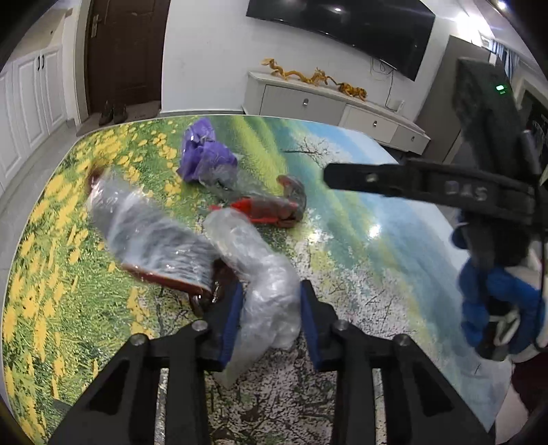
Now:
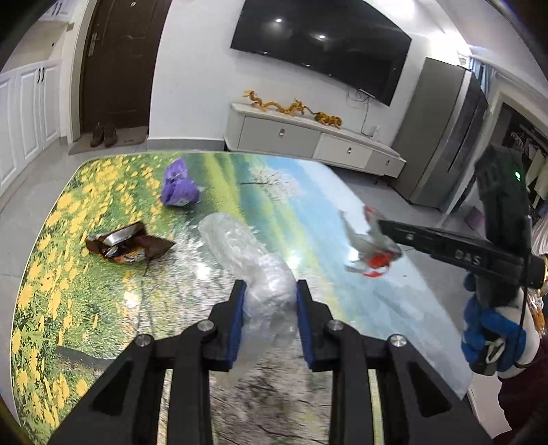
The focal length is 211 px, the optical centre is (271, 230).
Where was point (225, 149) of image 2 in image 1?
hidden
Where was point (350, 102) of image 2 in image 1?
[374, 74]
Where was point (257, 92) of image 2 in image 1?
[277, 60]
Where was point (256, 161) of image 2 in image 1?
[295, 127]
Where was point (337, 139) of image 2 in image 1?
[362, 111]
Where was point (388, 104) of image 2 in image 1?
[413, 79]
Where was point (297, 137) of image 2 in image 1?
[321, 107]
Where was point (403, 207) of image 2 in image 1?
hidden
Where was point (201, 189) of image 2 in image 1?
[238, 157]
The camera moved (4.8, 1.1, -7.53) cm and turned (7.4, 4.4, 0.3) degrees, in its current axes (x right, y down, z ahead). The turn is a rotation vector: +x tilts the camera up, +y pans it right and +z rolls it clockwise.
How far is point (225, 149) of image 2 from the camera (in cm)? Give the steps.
Match in image 1: hidden, so can't triangulate
Estimated depth ~ 150.3 cm
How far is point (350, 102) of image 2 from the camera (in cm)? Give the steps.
Match in image 1: (374, 74)
Lens distortion: too large to triangulate
Estimated depth ~ 154.5 cm
